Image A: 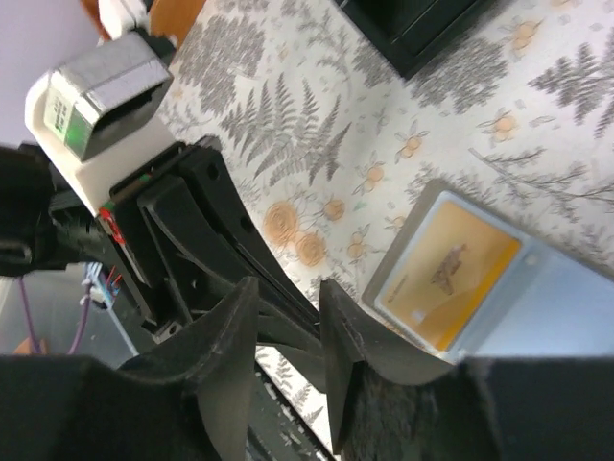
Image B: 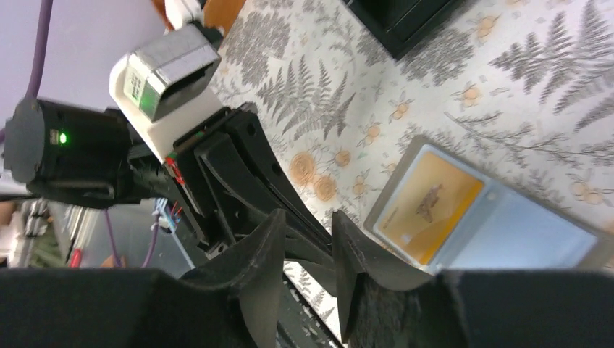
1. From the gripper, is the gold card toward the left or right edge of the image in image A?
right
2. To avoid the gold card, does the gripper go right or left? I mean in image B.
left
